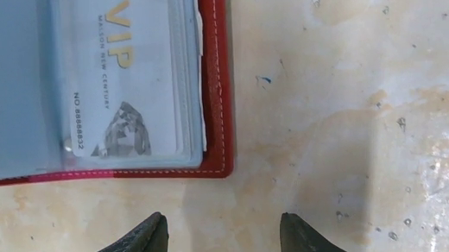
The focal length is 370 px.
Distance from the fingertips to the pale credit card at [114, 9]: 4 inches.
